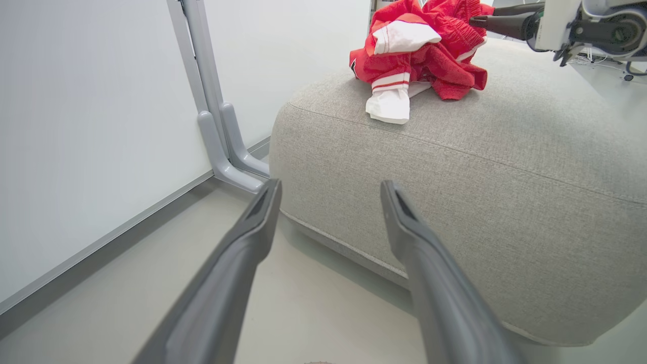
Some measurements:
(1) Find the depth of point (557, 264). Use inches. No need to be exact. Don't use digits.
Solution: ten inches
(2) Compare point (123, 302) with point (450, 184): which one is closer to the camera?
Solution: point (450, 184)
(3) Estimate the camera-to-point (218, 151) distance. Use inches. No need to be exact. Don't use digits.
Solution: twenty-six inches
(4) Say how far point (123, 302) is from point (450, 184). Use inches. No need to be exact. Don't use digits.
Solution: twenty-four inches
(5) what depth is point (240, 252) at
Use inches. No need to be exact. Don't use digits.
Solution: three inches
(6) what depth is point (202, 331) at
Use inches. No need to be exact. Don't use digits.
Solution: two inches
